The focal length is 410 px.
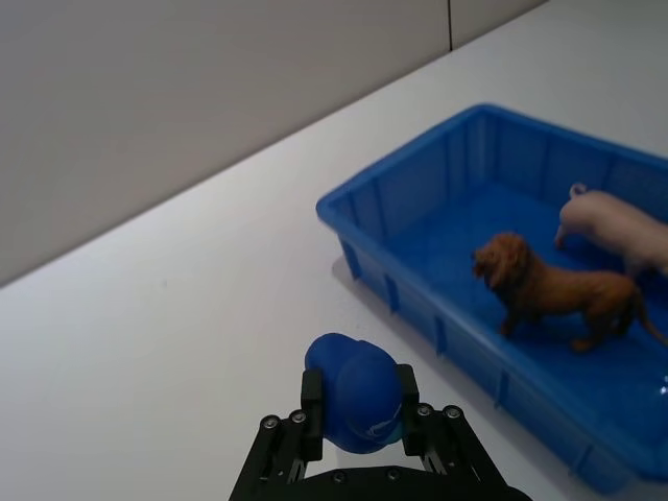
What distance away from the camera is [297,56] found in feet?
1.58

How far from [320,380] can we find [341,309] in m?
0.14

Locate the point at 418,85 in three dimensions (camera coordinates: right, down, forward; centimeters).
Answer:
(11.0, -21.3, 54.8)

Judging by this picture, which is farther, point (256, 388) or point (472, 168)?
point (472, 168)

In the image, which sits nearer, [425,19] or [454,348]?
[454,348]

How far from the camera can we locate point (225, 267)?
36.7 centimetres

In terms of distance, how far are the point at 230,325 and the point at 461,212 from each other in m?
0.21

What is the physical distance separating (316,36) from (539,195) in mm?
317

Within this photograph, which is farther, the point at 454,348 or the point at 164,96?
the point at 164,96

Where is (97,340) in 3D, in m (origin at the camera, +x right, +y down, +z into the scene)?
(-0.194, 0.079, 0.332)

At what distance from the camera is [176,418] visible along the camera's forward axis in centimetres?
27.0

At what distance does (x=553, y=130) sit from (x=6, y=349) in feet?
1.53

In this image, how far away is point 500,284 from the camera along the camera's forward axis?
0.22 metres

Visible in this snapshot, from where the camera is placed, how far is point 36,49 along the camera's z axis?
0.35 m

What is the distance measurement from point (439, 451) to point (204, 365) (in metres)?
0.20

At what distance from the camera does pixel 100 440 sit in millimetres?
267

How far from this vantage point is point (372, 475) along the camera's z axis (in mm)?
117

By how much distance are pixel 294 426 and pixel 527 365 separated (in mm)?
99

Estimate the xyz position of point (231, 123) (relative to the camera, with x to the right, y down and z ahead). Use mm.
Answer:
(-122, -141, 479)

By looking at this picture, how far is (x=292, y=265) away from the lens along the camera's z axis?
0.35m

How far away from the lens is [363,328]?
0.958ft

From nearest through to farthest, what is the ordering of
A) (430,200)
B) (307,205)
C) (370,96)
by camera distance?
(430,200), (307,205), (370,96)

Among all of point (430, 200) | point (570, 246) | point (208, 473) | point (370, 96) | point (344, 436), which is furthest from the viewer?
point (370, 96)
